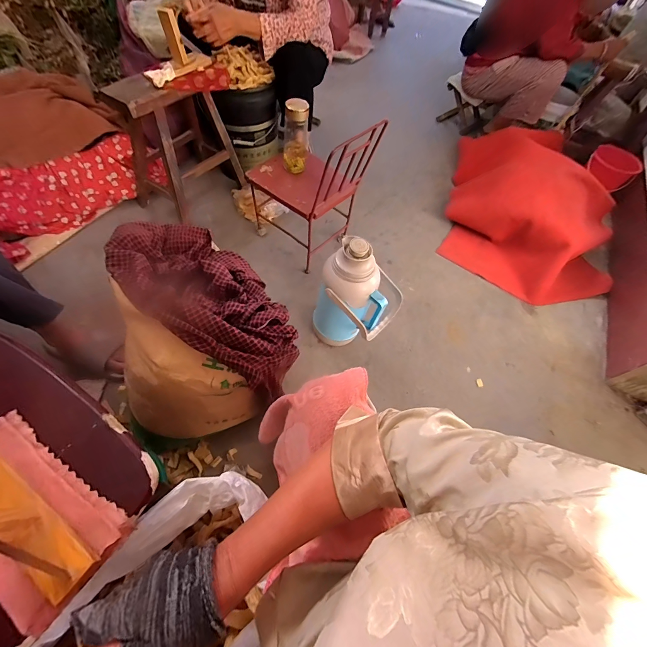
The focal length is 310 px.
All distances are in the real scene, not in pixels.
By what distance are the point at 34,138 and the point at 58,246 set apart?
1.133ft

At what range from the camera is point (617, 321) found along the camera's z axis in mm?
1057

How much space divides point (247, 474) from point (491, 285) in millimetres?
1087

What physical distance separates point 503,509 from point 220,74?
1.28 meters

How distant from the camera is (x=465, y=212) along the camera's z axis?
4.282 ft

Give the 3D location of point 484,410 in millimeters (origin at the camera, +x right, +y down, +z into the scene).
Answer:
(490, 265, 936)

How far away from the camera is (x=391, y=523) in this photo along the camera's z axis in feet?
1.25

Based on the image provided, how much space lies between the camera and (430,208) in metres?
1.47

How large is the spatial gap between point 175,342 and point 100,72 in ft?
5.58

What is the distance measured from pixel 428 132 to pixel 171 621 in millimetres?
2024

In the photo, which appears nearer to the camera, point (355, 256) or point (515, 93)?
point (355, 256)

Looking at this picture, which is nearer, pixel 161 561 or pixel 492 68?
pixel 161 561

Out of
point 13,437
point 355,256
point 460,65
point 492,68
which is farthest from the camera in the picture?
point 460,65

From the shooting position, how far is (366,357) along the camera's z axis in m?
1.00

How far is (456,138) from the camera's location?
1.80 metres

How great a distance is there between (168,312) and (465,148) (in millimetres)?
1447

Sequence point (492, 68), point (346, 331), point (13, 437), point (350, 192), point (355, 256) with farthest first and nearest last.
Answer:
1. point (492, 68)
2. point (350, 192)
3. point (346, 331)
4. point (355, 256)
5. point (13, 437)

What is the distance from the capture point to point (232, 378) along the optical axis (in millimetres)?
603

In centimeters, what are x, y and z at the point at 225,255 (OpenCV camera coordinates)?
(-23.6, -16.4, 73.7)

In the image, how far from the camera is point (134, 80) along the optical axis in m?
0.88

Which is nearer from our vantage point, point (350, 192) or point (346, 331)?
point (346, 331)

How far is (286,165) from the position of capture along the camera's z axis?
100.6cm

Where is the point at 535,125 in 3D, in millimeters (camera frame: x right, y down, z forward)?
(1069, -999, 1546)
